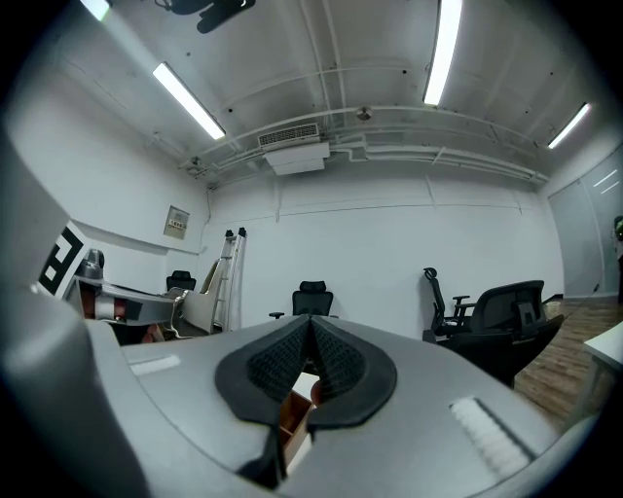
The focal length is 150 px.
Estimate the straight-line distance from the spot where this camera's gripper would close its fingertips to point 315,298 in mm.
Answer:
5451

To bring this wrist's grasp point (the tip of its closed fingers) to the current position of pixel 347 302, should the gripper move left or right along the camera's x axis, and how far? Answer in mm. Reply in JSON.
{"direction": "right", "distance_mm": 1667}

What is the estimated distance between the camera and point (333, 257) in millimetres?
6386

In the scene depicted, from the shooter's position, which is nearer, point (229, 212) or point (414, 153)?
point (414, 153)

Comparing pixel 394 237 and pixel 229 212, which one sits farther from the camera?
pixel 229 212

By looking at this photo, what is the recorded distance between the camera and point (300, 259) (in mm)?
6758

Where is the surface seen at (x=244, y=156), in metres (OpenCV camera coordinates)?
(-3.344, -4.938, 6.869)

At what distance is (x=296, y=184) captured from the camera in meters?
7.800

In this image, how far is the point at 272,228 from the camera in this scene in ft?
24.727

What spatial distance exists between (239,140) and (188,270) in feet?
26.366

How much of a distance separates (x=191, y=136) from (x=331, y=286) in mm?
10237

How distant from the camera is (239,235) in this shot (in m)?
7.444

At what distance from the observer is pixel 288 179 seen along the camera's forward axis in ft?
26.306

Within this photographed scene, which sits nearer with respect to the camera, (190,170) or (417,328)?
(417,328)

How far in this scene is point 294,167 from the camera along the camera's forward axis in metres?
6.840

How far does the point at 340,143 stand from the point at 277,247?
5.632 m

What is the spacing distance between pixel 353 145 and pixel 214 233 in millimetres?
9123

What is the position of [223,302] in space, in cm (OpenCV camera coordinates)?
(-437.6, 291.6, 687.5)

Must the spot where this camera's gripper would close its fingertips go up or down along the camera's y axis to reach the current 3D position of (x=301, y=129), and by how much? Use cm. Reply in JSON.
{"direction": "up", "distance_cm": 478.4}

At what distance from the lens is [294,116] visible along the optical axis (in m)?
5.561

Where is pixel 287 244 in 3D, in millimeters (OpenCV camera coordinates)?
(-937, -140, 7098)

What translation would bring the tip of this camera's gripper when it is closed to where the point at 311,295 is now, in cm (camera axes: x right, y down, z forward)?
(15.9, 173.2, 524.1)

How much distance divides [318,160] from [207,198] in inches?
314.20

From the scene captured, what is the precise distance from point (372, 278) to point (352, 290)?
0.946m

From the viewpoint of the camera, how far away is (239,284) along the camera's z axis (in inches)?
287.34
